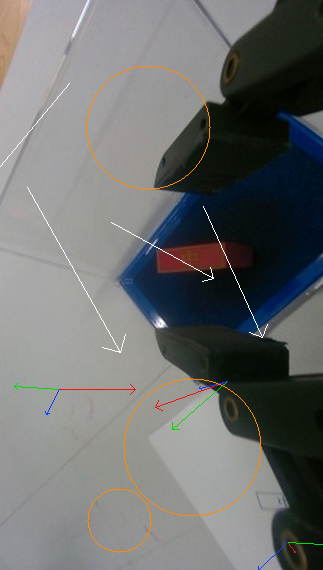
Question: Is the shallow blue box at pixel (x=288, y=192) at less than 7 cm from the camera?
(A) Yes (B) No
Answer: B

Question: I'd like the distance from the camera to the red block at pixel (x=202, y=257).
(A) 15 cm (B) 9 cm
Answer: B

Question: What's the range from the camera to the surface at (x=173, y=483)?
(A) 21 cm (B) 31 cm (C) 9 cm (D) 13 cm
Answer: A

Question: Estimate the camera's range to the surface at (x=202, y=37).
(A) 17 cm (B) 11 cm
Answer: A

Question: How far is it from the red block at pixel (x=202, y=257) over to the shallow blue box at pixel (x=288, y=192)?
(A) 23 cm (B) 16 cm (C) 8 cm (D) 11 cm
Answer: C

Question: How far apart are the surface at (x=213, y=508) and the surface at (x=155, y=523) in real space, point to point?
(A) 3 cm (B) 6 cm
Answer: B

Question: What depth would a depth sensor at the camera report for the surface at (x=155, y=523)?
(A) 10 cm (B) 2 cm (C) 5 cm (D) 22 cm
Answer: D

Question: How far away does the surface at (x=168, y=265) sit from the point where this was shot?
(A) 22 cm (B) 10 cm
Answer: B

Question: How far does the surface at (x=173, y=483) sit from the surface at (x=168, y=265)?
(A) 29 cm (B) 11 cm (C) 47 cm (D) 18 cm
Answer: D

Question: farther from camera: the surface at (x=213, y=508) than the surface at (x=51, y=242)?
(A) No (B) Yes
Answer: A

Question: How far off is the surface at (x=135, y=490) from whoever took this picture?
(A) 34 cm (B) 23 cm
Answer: B

